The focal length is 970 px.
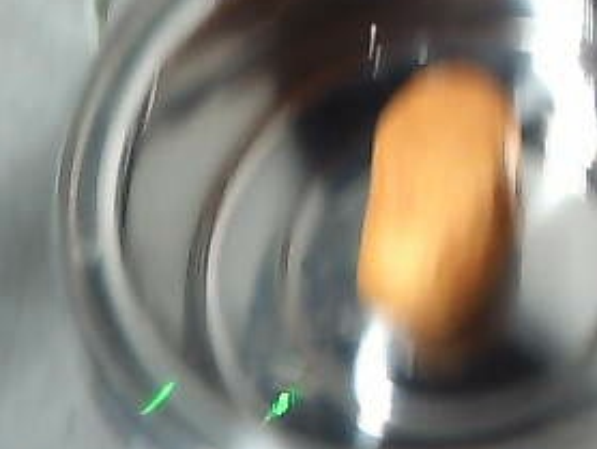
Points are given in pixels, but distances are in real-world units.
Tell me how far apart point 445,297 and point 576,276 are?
7.4 centimetres

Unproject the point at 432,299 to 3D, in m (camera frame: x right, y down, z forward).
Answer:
(0.045, 0.025, 0.326)

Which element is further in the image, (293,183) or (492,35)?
(293,183)

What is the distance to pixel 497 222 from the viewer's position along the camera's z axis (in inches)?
12.85

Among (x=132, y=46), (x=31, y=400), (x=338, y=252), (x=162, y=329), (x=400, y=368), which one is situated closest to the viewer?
(x=162, y=329)

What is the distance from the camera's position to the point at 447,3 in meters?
0.38

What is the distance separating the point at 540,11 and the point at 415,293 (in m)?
0.12

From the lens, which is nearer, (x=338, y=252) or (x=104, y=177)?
(x=104, y=177)

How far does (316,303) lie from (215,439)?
0.13 metres

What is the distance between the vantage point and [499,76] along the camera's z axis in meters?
0.39

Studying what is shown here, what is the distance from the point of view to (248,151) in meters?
0.41

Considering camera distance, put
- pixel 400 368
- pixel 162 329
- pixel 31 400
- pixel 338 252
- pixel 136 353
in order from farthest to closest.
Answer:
pixel 31 400, pixel 338 252, pixel 400 368, pixel 162 329, pixel 136 353

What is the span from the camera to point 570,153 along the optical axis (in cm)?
38.9

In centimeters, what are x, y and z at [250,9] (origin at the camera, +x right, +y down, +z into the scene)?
(-1.8, -8.1, 36.9)

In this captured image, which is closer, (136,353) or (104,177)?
(136,353)

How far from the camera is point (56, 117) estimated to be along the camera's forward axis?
20.52 inches

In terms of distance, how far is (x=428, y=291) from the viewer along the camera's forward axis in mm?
324

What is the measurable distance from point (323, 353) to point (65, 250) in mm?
122

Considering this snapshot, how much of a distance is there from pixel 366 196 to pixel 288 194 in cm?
3.3

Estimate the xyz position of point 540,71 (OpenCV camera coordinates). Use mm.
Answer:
(93, -59, 381)

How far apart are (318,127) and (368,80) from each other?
0.03 m

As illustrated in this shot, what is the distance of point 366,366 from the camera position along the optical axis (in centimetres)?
38.3

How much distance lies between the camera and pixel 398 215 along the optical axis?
1.067 ft
